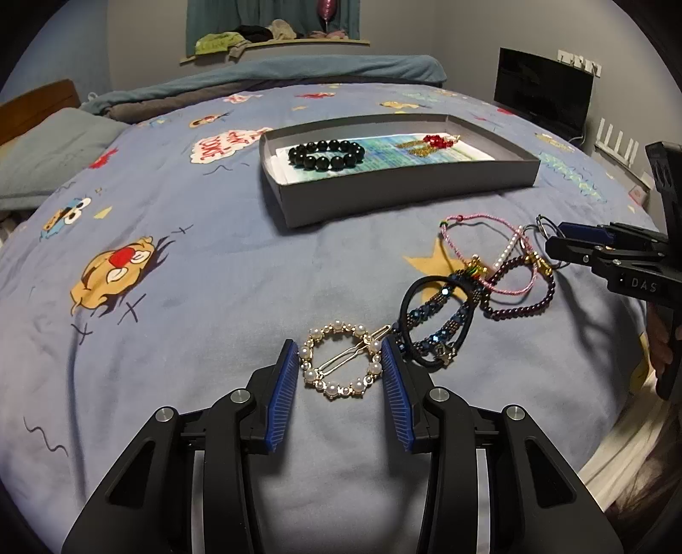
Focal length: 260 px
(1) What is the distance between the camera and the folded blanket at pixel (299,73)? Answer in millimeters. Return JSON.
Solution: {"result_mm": 882}
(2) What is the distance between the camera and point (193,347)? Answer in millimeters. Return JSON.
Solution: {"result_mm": 114}
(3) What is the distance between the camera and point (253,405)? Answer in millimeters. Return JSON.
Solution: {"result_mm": 71}
